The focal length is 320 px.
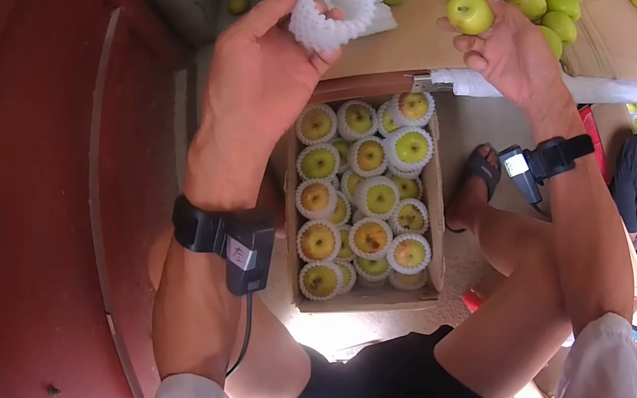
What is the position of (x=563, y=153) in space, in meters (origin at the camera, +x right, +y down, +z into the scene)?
(0.235, -0.054, 0.248)

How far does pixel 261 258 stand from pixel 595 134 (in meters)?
0.94

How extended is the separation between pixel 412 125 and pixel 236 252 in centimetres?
43.6

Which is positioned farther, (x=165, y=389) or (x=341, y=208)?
(x=341, y=208)

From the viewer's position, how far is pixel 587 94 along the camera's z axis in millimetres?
370

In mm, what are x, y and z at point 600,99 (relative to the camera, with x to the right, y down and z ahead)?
(453, -192, 370)

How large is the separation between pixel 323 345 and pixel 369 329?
0.12 metres

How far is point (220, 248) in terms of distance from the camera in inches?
9.41

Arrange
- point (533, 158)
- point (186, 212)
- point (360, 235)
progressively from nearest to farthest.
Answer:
point (186, 212), point (533, 158), point (360, 235)

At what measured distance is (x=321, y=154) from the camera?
23.88 inches

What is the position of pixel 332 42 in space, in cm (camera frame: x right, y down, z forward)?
(0.6, -11.6, 22.0)

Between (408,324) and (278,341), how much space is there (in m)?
0.46

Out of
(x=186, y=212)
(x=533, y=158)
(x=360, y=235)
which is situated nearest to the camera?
(x=186, y=212)

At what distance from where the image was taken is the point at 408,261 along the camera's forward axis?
563 millimetres

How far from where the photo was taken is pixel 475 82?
385mm

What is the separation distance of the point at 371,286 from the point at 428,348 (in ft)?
0.66

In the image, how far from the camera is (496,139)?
792 mm

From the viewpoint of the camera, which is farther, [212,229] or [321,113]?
[321,113]

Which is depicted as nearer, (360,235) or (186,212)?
(186,212)

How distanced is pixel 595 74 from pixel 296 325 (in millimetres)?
852

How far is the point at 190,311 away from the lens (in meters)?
0.25

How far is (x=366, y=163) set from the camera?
0.61 meters

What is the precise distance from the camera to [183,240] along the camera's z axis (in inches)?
9.40
